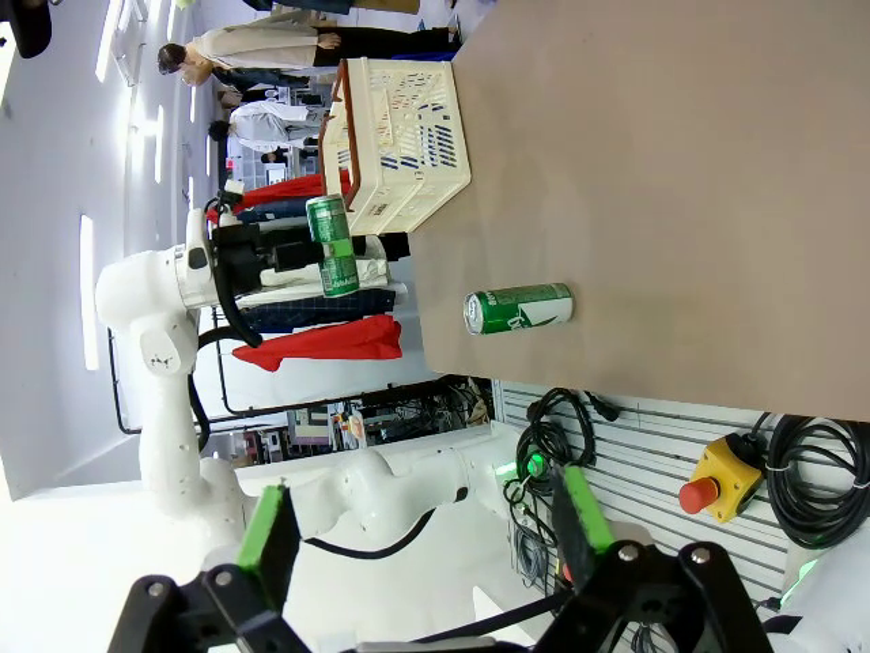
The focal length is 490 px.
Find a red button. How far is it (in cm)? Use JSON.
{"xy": [699, 493], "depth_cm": 47.5}
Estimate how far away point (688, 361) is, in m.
0.428
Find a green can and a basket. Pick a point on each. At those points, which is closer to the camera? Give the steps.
Green can: at (328, 218), depth ≈ 60.0 cm
Basket: at (390, 129), depth ≈ 77.3 cm
Compare the depths: 60.0 < 77.3
Closer: green can
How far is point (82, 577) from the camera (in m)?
1.541
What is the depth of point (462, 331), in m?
0.960
